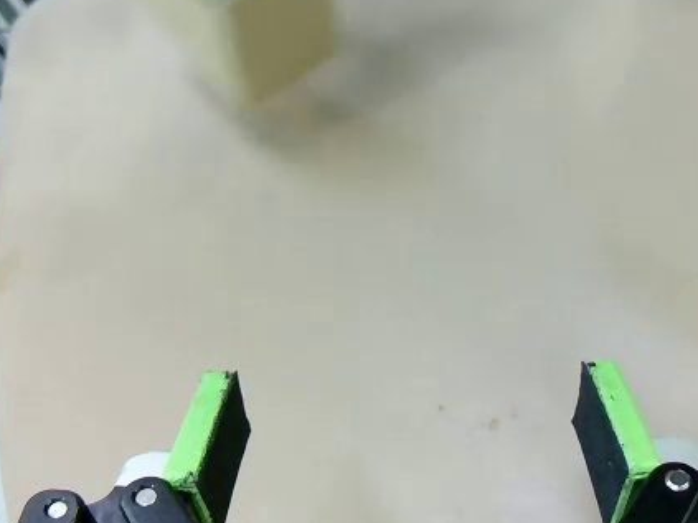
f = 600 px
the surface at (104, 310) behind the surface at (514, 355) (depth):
0.109 metres
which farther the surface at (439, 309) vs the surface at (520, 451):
The surface at (439, 309)
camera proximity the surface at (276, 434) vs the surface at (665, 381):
The surface at (665, 381)
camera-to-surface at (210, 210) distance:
0.402 metres
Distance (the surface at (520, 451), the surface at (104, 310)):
0.281 metres
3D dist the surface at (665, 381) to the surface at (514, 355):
0.074 metres
